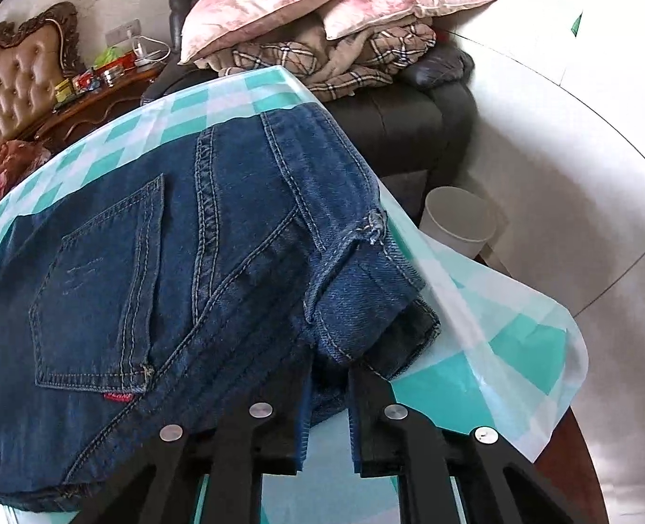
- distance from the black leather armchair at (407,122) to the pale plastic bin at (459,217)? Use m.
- 0.349 metres
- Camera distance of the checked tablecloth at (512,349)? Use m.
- 0.152 metres
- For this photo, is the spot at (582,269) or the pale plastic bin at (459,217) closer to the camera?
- The spot at (582,269)
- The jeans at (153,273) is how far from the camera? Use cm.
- 13.1 centimetres
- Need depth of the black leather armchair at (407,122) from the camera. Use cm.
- 64.9 centimetres
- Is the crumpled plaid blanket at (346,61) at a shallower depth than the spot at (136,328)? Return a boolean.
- False
